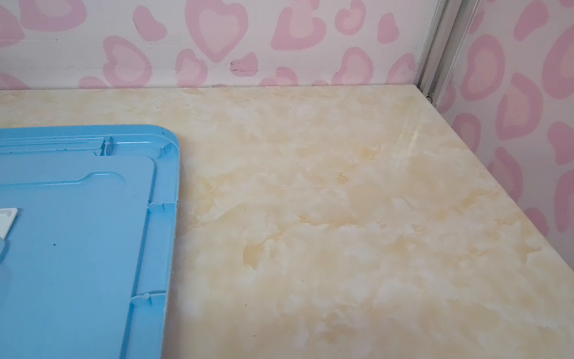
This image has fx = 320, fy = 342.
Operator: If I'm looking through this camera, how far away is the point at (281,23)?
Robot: The depth is 40.8 centimeters.
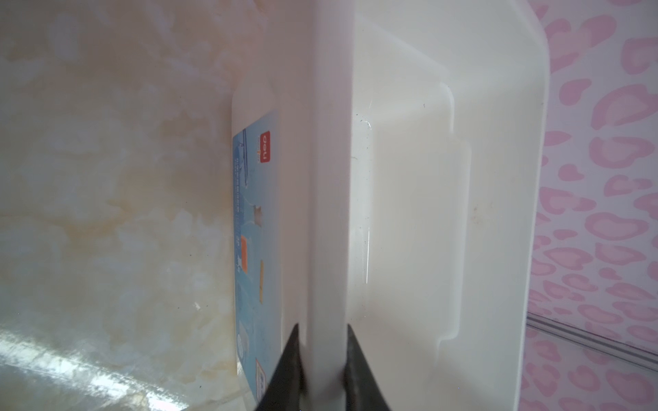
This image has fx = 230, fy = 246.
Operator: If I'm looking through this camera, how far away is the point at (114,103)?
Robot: The depth is 15.9 centimeters.
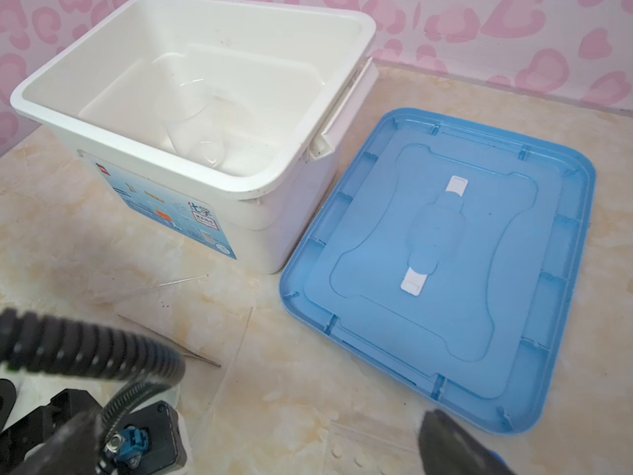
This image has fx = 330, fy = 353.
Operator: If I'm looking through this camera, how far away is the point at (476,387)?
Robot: The depth is 31.8 centimeters.
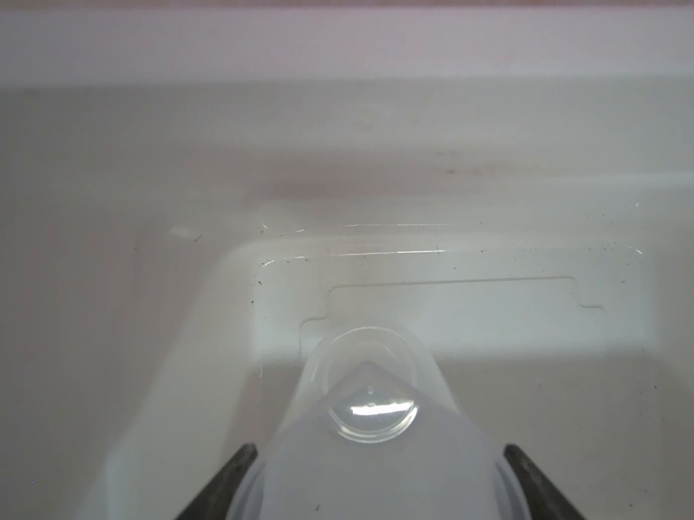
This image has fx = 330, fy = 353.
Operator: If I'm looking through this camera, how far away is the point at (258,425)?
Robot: The depth is 22.6 centimeters.
